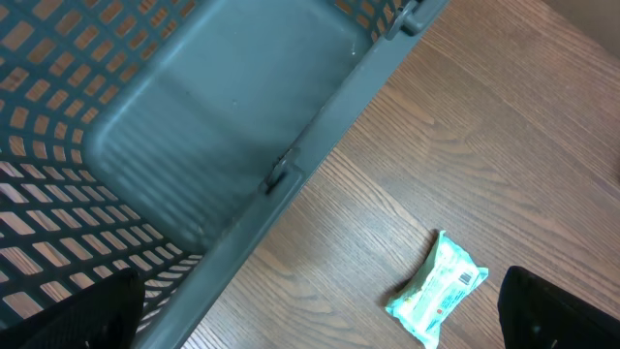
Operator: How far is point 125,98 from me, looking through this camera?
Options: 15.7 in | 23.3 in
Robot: 15.7 in
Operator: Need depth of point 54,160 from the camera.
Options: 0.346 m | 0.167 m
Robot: 0.346 m
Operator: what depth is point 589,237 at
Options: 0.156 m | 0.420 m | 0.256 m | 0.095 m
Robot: 0.420 m
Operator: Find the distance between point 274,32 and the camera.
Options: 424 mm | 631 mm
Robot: 424 mm
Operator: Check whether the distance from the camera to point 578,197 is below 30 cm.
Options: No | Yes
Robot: No
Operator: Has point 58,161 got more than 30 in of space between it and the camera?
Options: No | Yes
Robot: No
